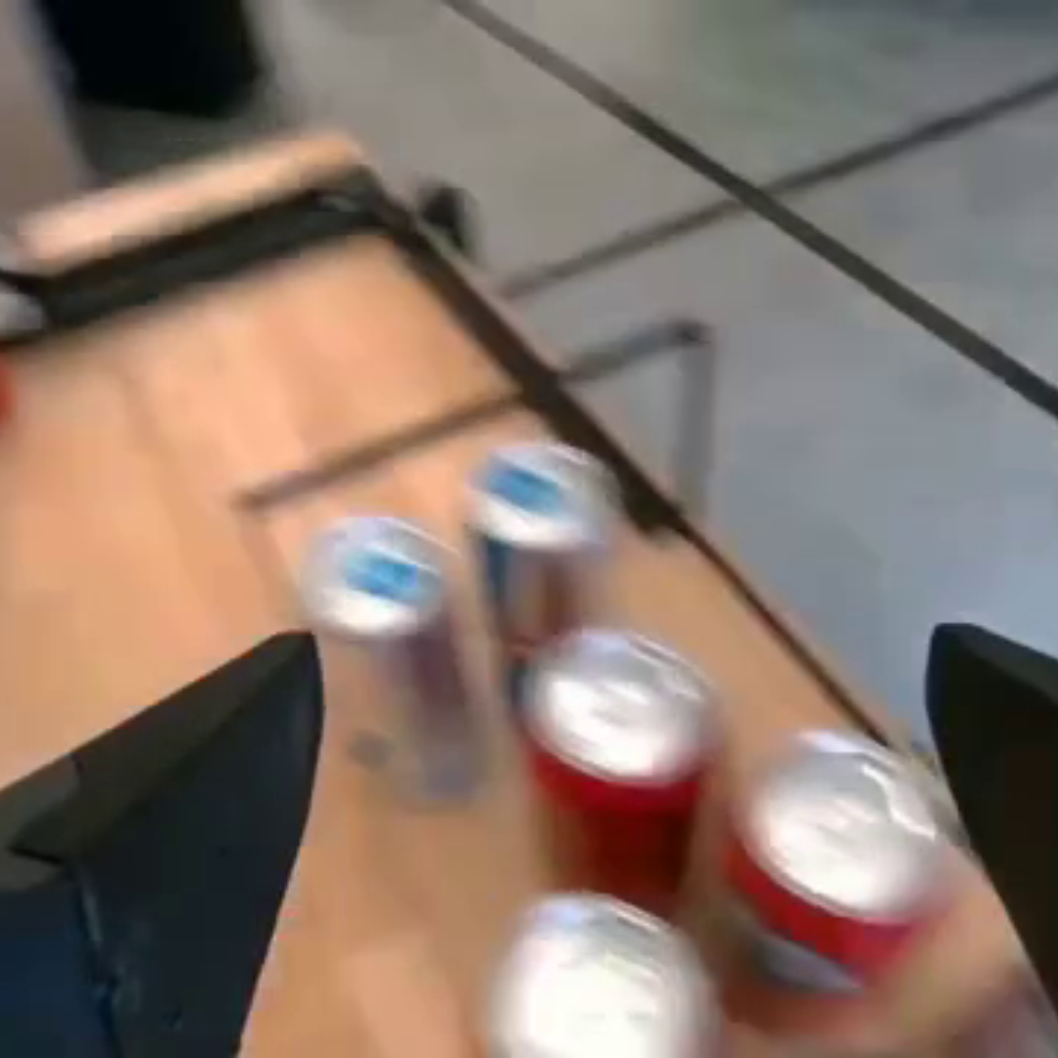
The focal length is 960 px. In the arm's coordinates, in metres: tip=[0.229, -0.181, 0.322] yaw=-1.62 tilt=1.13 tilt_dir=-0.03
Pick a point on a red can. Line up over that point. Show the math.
Red can: pixel (839, 853)
Spot straight below the gripper: below the image
Offset right in the image ≈ 0.067 m
Offset up in the image ≈ 0.056 m
Image right, in the arm's axes = (cos(yaw), sin(yaw)) = (cos(-1.62), sin(-1.62)) = (-0.049, -0.999)
Image up, in the arm's axes = (-sin(yaw), cos(yaw)) = (0.999, -0.049)
Move = offset right · image right + offset up · image up = 0.067 · (-0.049, -0.999) + 0.056 · (0.999, -0.049) = (0.053, -0.070) m
Target = tip + move = (0.229, -0.181) + (0.053, -0.070) = (0.282, -0.251) m
Length of the move = √(0.053² + (-0.070)²) = 0.088 m
Lined up to begin with (within 0.02 m)? 0.088 ≥ 0.02, so no
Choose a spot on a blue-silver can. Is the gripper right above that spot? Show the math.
Blue-silver can: pixel (545, 486)
Spot straight below the gripper: below the image
Offset right in the image ≈ -0.012 m
Offset up in the image ≈ 0.190 m
Image right, in the arm's axes = (cos(yaw), sin(yaw)) = (cos(-1.62), sin(-1.62)) = (-0.049, -0.999)
Image up, in the arm's axes = (-sin(yaw), cos(yaw)) = (0.999, -0.049)
Move = offset right · image right + offset up · image up = -0.012 · (-0.049, -0.999) + 0.190 · (0.999, -0.049) = (0.190, 0.003) m
Target = tip + move = (0.229, -0.181) + (0.190, 0.003) = (0.419, -0.178) m
Length of the move = √(0.190² + 0.003²) = 0.190 m
Lined up (within 0.02 m)? 0.190 ≥ 0.02, so no
